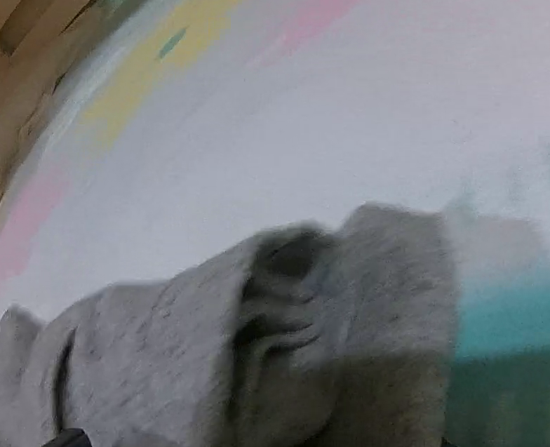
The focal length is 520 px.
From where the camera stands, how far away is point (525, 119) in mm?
178

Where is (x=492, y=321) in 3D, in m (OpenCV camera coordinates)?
(0.067, 0.028, 0.149)

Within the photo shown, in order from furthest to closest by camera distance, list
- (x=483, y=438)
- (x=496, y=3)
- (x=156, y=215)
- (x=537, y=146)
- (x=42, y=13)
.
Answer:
1. (x=42, y=13)
2. (x=156, y=215)
3. (x=496, y=3)
4. (x=537, y=146)
5. (x=483, y=438)

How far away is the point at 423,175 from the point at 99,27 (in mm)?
1121

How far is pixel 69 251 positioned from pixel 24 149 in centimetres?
62.0

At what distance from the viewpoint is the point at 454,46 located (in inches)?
9.10

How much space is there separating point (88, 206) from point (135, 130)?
0.293ft

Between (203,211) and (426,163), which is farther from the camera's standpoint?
(203,211)

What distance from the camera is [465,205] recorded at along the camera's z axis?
177mm

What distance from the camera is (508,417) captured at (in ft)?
0.434

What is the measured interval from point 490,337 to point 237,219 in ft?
0.536

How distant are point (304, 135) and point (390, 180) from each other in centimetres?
7.9

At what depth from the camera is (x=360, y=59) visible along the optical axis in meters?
0.282

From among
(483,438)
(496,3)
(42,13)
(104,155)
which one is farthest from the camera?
(42,13)

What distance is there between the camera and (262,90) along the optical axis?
347 millimetres

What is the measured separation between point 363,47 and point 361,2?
0.057 m

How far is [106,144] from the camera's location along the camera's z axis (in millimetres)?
556

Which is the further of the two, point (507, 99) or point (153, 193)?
point (153, 193)

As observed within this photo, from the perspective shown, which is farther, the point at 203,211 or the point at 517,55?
the point at 203,211

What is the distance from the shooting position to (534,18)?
203 millimetres

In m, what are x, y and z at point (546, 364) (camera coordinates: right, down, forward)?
(0.078, 0.037, 0.132)

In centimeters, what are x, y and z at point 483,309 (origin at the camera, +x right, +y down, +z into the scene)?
(6.5, 2.5, 15.3)

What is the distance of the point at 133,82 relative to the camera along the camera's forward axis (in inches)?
24.11
